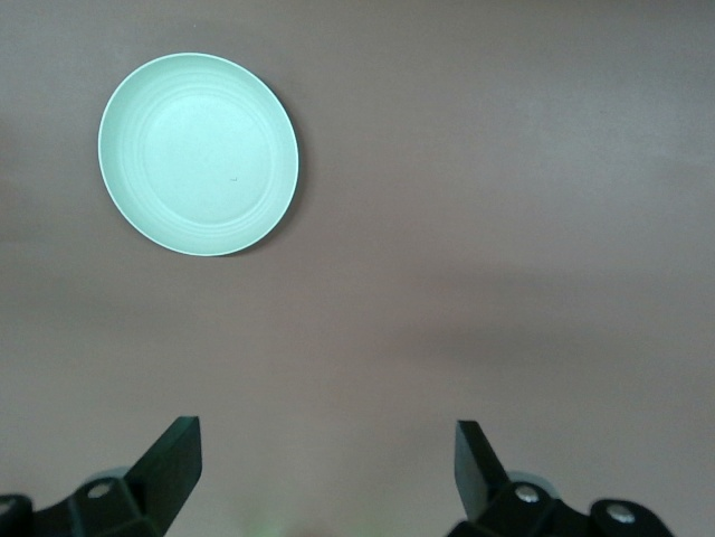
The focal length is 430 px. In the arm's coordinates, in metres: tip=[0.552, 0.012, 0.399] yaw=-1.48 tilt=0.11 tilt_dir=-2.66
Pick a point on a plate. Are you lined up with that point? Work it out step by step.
Plate: pixel (199, 145)
Where the gripper would land: (335, 251)
Gap right in the image ≈ -0.157 m
Gap up in the image ≈ 0.131 m
Image right, in the arm's axes = (cos(yaw), sin(yaw)) = (cos(-1.48), sin(-1.48)) = (0.091, -0.996)
Image up, in the arm's axes = (-sin(yaw), cos(yaw)) = (0.996, 0.091)
Move = gap right × image right + gap up × image up = -0.157 × (0.091, -0.996) + 0.131 × (0.996, 0.091) = (0.116, 0.168) m
New position = tip + move = (0.552, 0.012) + (0.116, 0.168) = (0.668, 0.180) m
Distance to move = √(0.116² + 0.168²) = 0.204 m
Lined up (within 0.02 m)? 0.204 ≥ 0.02, so no
